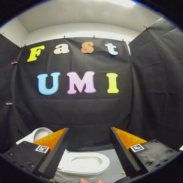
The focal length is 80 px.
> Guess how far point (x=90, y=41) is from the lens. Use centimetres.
102.6
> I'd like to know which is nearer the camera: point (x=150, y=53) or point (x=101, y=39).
point (x=150, y=53)
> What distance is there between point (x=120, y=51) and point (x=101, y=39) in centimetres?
38.2
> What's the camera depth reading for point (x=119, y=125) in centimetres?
108.0
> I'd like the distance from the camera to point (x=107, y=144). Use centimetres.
107.0
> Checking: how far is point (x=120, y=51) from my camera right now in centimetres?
108.3
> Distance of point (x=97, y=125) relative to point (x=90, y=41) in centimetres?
140.6
